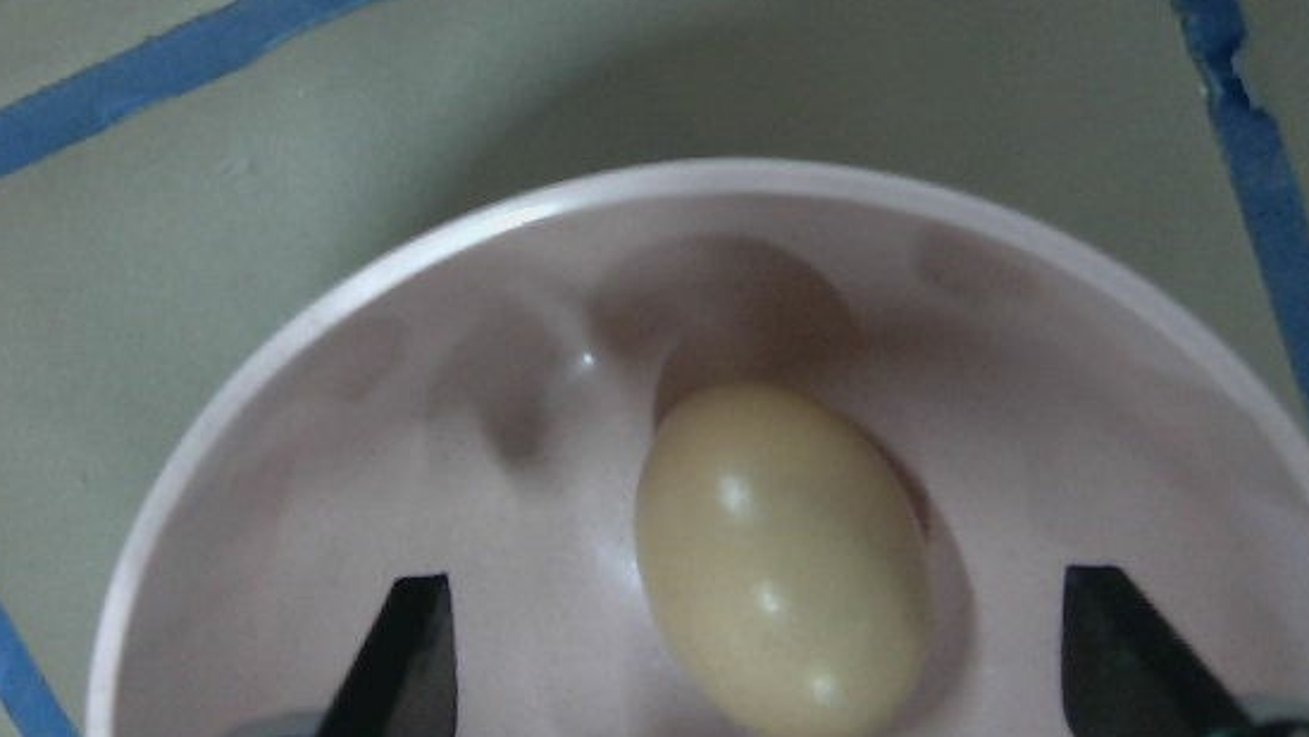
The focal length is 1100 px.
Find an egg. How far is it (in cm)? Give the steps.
Pixel: (783, 556)
Edge pixels: (641, 579), (923, 551)
Span in the image = √((923 - 641)² + (579 - 551)²) = 283 px
Actual span ≈ 4.3 cm
Distance from the camera = focal length × actual span / span in the image = 1100 × 4.3 / 283 = 16.7 cm
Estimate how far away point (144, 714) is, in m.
0.135
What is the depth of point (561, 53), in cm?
17.9
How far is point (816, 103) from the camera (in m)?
0.181
